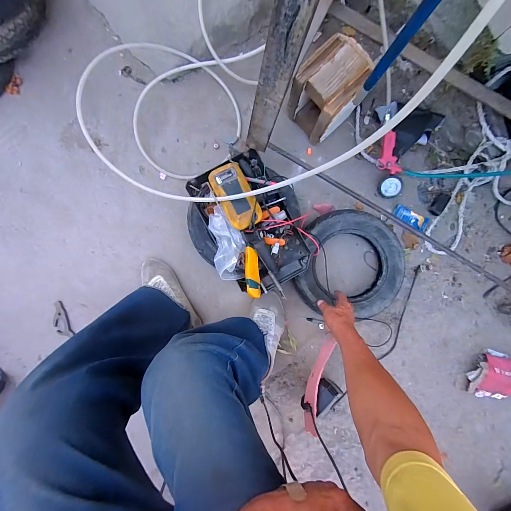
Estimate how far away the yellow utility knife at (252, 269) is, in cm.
69.4
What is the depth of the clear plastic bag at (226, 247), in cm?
68.3
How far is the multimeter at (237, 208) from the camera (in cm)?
66.9
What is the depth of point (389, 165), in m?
0.786
